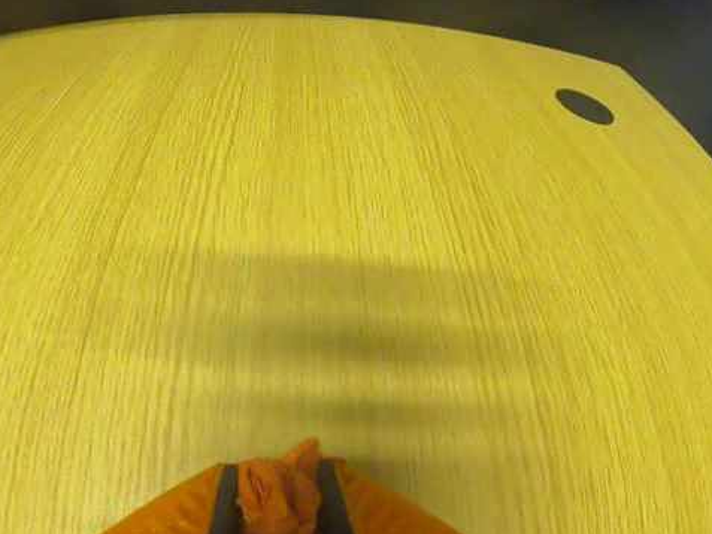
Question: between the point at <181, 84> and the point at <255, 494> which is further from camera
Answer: point at <181, 84>

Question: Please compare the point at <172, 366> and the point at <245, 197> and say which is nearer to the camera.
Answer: point at <172, 366>

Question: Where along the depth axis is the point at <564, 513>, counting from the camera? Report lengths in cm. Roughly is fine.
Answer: 17

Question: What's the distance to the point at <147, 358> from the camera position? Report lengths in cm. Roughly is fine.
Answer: 18

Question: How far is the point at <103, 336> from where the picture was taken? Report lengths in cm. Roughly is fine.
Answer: 19

